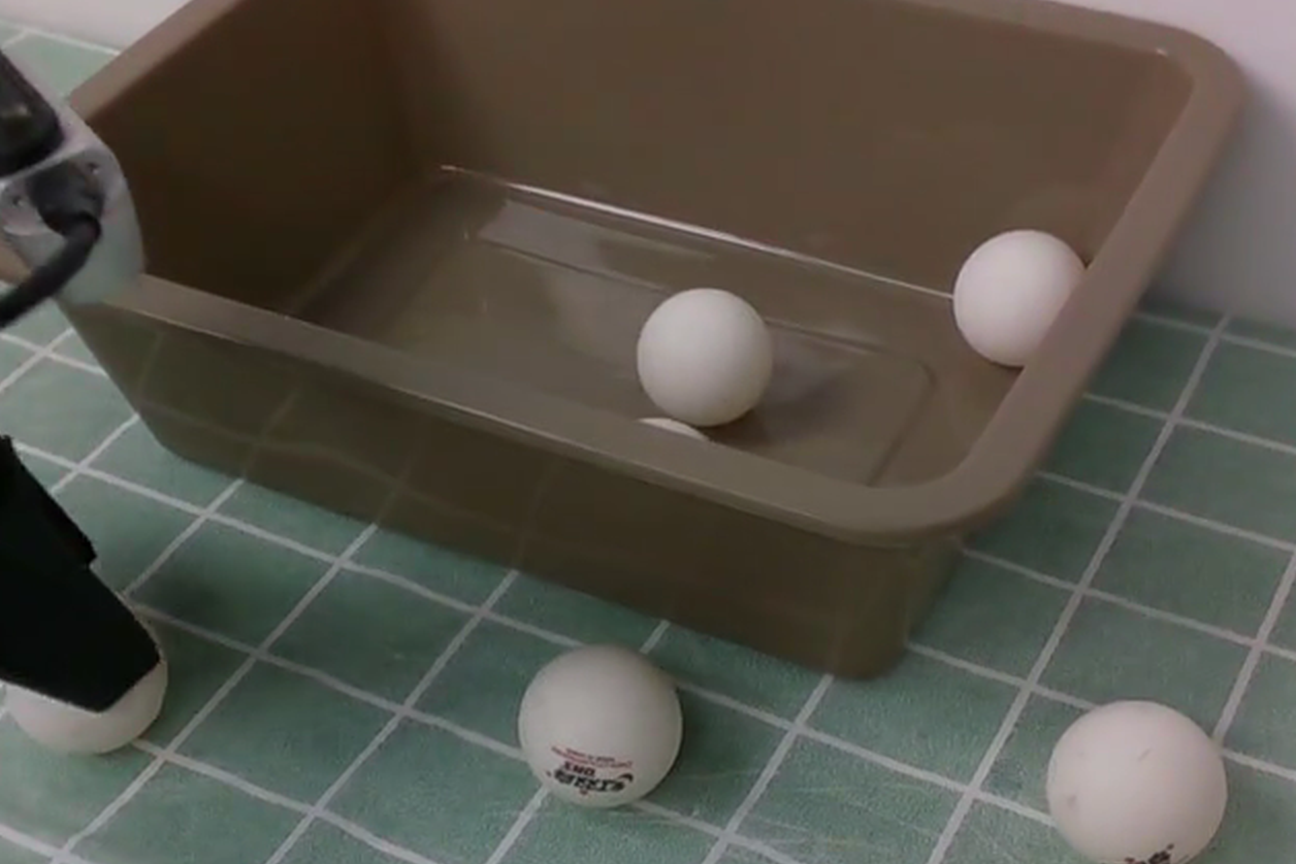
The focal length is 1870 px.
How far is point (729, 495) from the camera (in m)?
0.42
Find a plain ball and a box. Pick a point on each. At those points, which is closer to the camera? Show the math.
Plain ball: at (1134, 772), depth ≈ 42.4 cm
Box: at (508, 116), depth ≈ 64.5 cm
Comparison: 42.4 < 64.5
Answer: plain ball
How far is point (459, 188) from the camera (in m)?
0.66
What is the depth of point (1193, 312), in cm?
59.6
